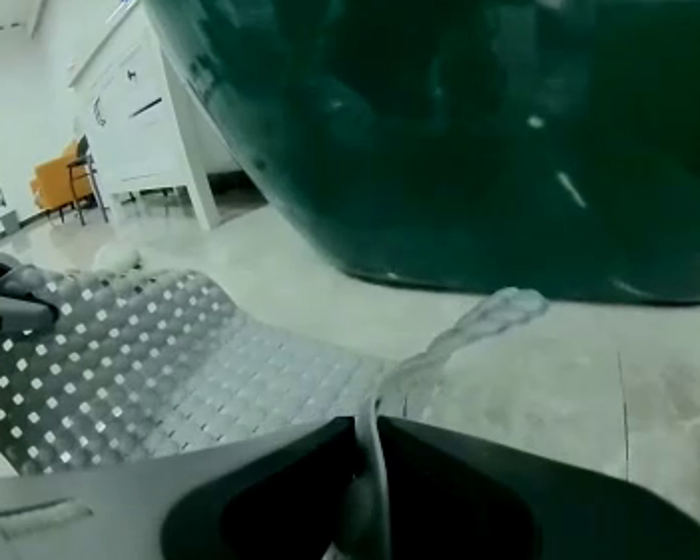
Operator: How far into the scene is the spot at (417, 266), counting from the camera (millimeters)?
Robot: Roughly 415 mm from the viewpoint.
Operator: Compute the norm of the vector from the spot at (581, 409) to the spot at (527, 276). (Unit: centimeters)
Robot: I get 17.8 cm.
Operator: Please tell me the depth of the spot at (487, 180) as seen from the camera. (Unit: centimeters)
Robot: 28.7 cm from the camera.
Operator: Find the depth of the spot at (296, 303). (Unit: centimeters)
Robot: It's roughly 47.0 cm from the lens.
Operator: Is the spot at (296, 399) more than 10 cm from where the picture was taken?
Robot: yes
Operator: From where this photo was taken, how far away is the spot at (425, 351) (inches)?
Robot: It's roughly 13.3 in from the lens.
